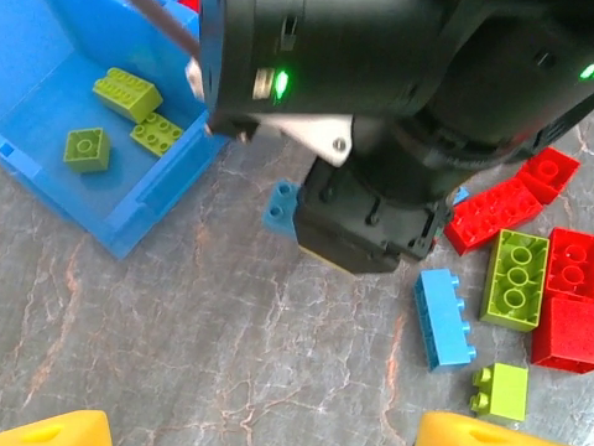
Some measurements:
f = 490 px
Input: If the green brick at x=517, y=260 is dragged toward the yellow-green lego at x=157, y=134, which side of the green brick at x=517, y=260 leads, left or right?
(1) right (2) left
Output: (2)
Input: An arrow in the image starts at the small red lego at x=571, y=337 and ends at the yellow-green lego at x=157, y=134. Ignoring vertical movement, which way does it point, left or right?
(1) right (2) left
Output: (2)
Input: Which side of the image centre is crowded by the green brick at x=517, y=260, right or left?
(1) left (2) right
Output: (2)
